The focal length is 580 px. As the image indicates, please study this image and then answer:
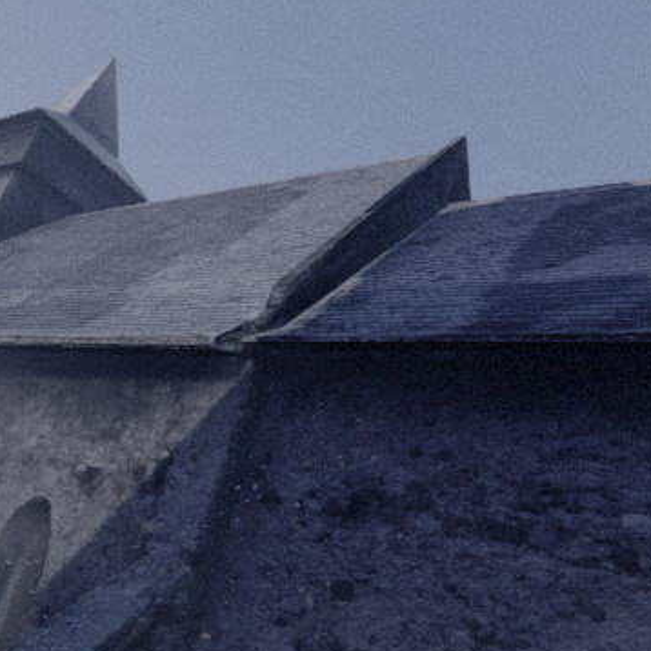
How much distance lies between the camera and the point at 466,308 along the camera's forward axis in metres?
5.67

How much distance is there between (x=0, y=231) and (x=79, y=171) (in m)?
3.01

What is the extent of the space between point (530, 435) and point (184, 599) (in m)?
3.34

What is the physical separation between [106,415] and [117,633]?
2.65 m

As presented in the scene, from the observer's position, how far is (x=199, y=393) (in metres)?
6.15

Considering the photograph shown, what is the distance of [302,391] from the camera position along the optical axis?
5.91 m

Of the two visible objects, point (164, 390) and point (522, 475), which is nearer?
point (522, 475)

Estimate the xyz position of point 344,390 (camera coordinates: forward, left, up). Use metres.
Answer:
(5.66, -0.21, -0.64)

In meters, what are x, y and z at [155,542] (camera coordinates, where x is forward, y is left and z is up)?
(5.56, 1.59, -2.07)

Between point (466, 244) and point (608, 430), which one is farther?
point (466, 244)

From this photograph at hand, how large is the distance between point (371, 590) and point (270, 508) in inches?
51.6

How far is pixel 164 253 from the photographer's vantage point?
10.3 meters

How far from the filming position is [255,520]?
18.1 feet

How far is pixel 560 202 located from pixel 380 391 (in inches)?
212

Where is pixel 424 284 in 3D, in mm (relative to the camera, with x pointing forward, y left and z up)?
(6685, -1169, 462)

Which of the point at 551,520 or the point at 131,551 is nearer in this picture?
the point at 551,520

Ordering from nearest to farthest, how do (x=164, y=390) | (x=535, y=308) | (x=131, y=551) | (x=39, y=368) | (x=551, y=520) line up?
(x=551, y=520), (x=535, y=308), (x=131, y=551), (x=164, y=390), (x=39, y=368)

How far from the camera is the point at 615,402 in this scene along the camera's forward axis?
4.32 meters

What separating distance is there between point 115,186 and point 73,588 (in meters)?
16.1

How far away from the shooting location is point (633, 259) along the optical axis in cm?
586

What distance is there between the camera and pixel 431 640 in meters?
4.24

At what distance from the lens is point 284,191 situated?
12.4m

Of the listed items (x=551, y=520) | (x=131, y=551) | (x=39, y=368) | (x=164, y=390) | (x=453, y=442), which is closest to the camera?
(x=551, y=520)
